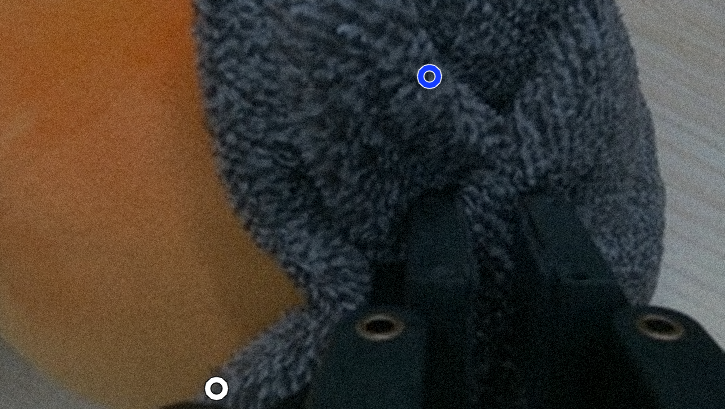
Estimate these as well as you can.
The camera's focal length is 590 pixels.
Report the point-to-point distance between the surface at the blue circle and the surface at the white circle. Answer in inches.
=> About 2.2 inches.
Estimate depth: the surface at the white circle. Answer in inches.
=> About 3.5 inches.
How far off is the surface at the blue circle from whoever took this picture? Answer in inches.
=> About 3.4 inches.
